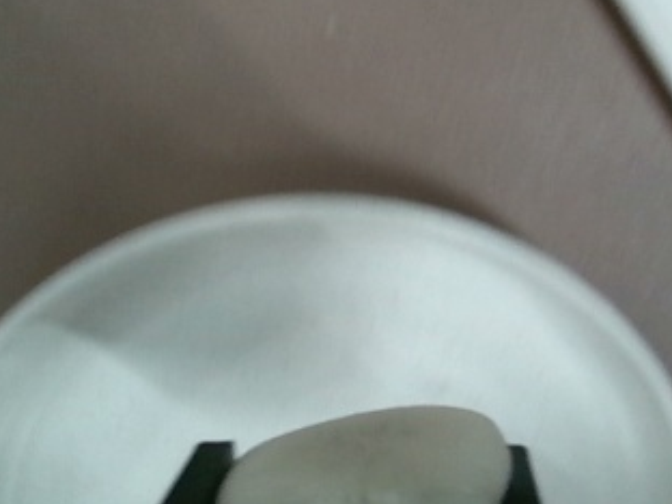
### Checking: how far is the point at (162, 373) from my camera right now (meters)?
0.211 meters.

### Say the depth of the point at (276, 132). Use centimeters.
20.0 centimeters.

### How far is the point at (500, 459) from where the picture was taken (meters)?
0.139 meters.

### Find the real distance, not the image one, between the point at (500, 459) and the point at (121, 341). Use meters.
0.102 meters.

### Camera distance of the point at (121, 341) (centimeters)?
20.4 centimeters.

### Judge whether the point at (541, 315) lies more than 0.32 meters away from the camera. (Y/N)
N.

